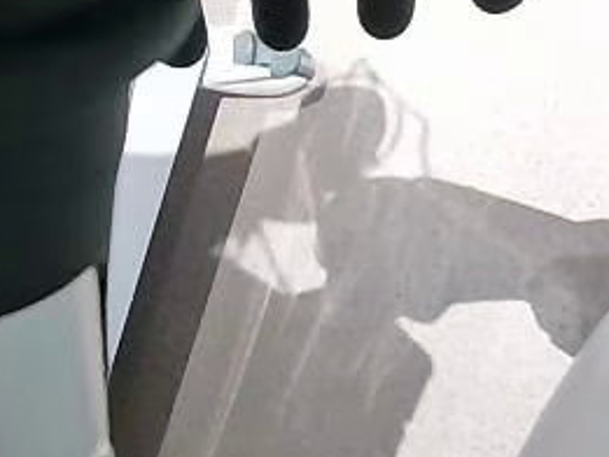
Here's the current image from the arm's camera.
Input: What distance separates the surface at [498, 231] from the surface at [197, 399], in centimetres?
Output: Roughly 42.0 cm.
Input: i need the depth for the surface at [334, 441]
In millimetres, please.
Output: Roughly 786 mm.
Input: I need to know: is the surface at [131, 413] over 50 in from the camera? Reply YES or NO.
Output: NO.
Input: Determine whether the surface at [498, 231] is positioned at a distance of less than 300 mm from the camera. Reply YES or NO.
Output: NO.
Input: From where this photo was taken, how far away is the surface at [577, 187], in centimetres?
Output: Roughly 62.8 cm.
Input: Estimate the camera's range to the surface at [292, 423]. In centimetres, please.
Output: Roughly 81.1 cm.
